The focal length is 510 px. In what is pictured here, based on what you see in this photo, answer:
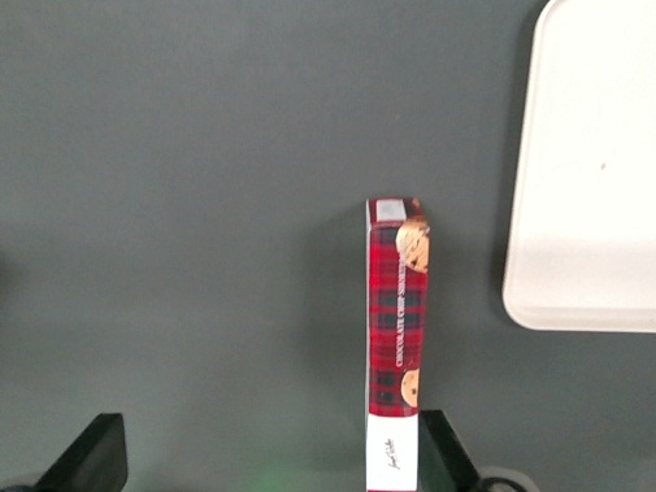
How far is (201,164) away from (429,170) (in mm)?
183

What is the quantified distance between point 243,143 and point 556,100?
0.24 m

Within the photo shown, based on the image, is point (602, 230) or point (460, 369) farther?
point (460, 369)

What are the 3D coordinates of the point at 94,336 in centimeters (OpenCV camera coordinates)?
(-21.7, 8.4, 45.5)

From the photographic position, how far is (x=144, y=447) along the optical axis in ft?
1.61

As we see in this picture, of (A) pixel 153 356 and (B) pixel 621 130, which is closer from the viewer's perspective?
(B) pixel 621 130

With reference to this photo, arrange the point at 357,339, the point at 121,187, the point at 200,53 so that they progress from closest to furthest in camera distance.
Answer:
the point at 200,53
the point at 121,187
the point at 357,339

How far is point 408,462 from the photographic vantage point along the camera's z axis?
15.16 inches

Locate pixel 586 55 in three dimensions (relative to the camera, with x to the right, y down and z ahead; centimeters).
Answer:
(18.8, -13.9, 37.6)

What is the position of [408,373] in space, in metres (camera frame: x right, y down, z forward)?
(0.057, 0.091, 0.360)

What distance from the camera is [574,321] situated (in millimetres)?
435

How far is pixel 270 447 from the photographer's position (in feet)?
1.60

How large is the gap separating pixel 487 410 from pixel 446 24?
33.6cm

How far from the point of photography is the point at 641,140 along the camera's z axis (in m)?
0.39

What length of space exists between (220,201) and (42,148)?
0.15 meters

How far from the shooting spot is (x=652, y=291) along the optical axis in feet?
1.41

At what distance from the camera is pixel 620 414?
1.538 feet

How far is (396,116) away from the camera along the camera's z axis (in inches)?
15.48

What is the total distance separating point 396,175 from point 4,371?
0.41 m

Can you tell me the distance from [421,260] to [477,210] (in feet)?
0.34

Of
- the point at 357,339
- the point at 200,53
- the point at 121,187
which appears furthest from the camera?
the point at 357,339

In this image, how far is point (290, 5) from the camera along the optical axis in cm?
37.0

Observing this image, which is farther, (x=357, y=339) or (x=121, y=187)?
(x=357, y=339)
